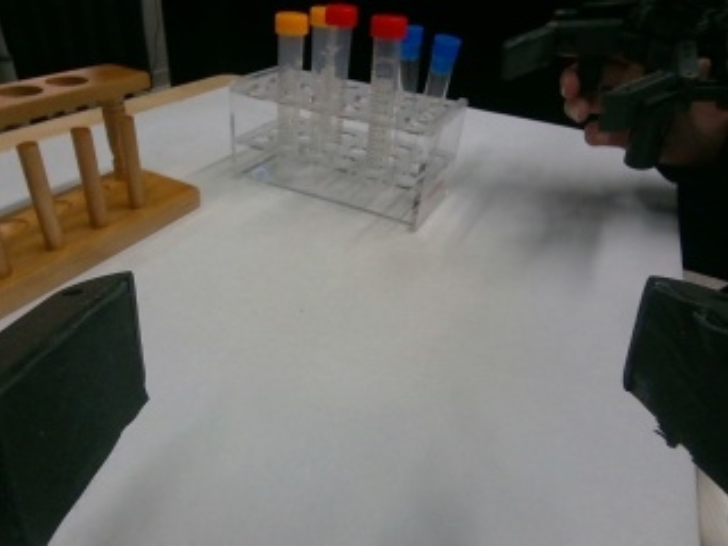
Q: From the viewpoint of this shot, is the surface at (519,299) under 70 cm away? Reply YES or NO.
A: YES
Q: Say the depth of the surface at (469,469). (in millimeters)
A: Looks like 191 mm.
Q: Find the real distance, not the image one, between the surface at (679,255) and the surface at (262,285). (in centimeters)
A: Approximately 28.4 cm.
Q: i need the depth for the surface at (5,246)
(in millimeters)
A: Close to 253 mm.
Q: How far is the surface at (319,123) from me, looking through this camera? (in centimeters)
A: 34.3 cm.
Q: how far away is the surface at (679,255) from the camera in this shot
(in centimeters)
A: 35.1 cm from the camera.
